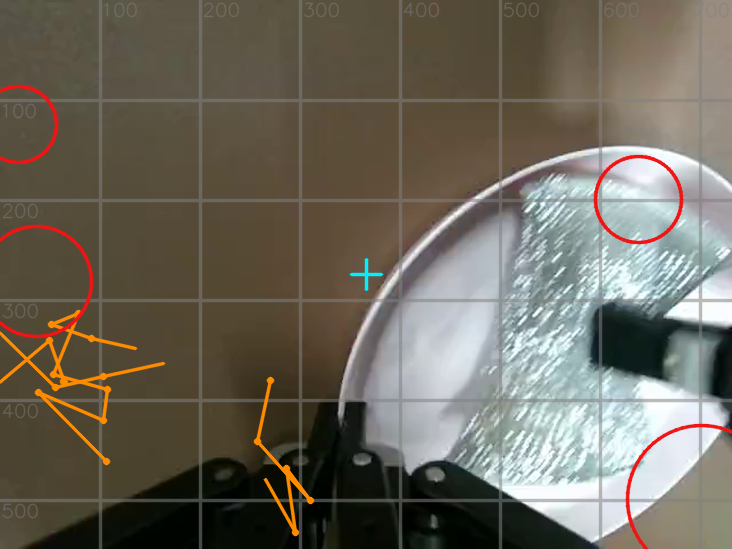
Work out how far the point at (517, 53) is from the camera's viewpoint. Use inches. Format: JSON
{"value_in": 5.6}

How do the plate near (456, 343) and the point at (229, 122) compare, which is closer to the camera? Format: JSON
{"value": "point at (229, 122)"}

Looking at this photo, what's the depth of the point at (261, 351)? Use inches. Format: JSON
{"value_in": 6.1}

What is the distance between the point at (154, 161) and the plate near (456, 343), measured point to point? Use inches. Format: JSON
{"value_in": 4.6}

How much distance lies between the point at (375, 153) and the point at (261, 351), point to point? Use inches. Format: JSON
{"value_in": 3.0}

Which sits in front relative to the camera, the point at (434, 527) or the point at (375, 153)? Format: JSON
{"value": "point at (434, 527)"}

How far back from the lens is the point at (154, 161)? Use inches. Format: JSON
{"value_in": 5.0}

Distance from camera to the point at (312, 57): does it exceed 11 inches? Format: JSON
{"value": false}

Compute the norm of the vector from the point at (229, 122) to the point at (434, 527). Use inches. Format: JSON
{"value_in": 4.7}

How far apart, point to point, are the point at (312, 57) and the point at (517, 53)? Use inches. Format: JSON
{"value_in": 2.6}

